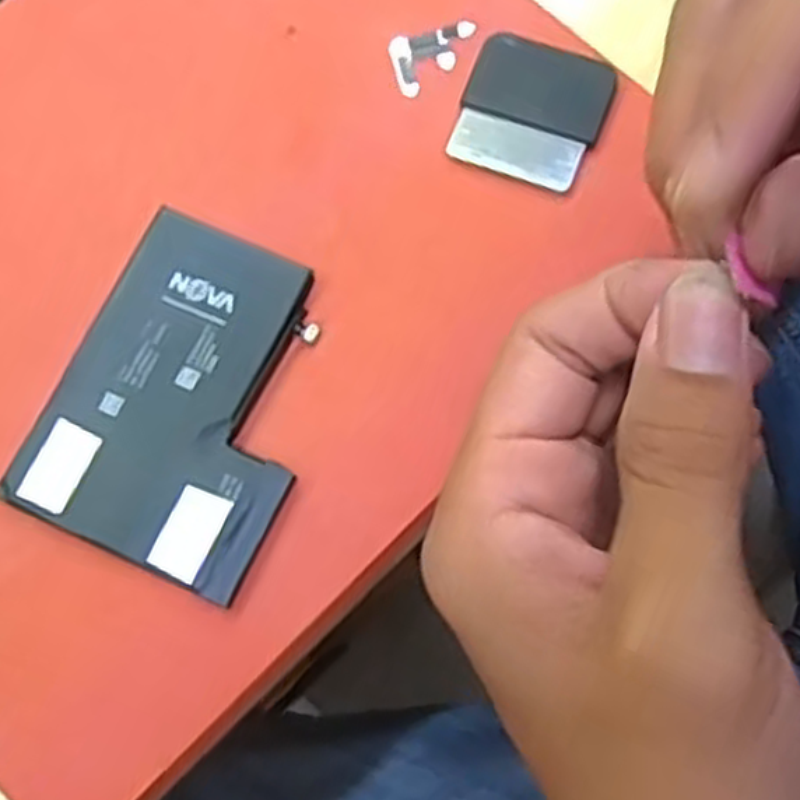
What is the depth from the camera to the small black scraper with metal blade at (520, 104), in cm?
28.4
